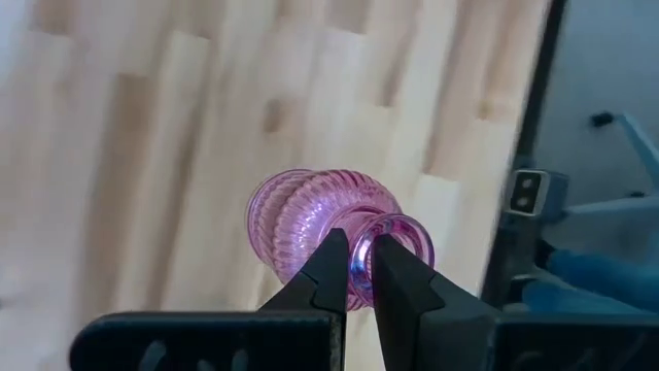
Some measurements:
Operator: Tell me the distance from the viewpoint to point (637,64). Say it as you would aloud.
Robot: One hundred seventeen centimetres.
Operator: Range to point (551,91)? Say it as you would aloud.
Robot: Thirty-six centimetres.
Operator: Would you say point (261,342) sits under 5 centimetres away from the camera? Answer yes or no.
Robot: Yes.
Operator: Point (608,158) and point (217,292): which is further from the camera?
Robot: Point (608,158).
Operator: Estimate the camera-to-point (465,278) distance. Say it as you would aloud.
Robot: Thirty-six centimetres.
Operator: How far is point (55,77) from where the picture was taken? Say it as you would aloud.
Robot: Thirty centimetres.
